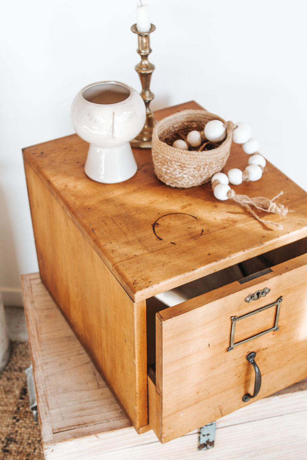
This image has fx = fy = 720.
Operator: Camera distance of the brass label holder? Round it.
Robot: Roughly 101 cm.
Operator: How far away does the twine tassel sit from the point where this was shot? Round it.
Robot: Roughly 109 cm.
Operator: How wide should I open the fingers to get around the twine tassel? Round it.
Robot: Roughly 3 cm.
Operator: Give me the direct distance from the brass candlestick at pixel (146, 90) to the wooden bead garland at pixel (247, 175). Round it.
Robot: Roughly 24 cm.
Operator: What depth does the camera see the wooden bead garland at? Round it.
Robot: Roughly 113 cm.
